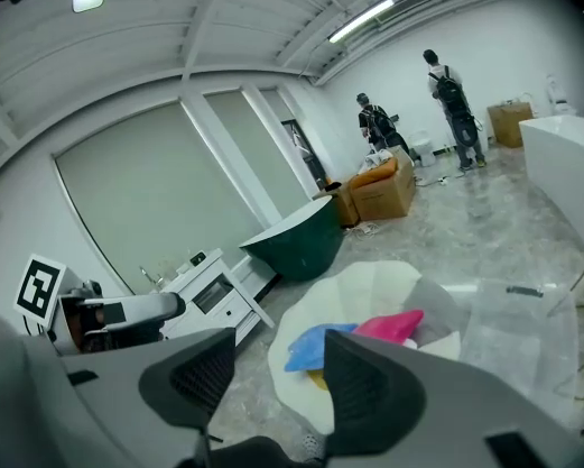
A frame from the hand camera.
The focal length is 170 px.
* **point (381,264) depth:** 878 millimetres.
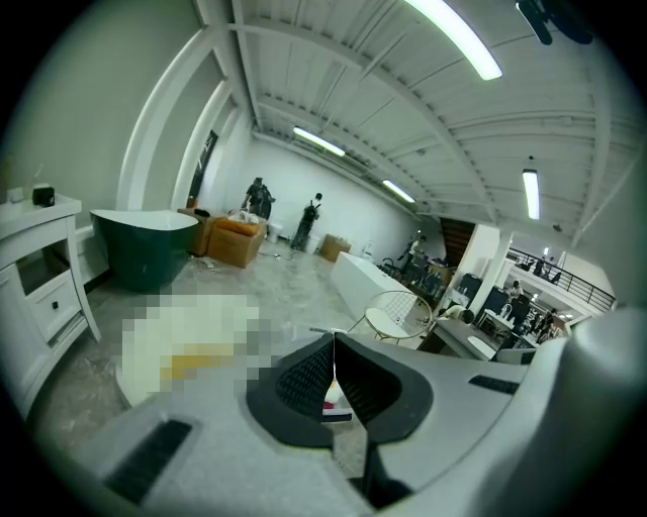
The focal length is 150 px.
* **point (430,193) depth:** 3642 millimetres.
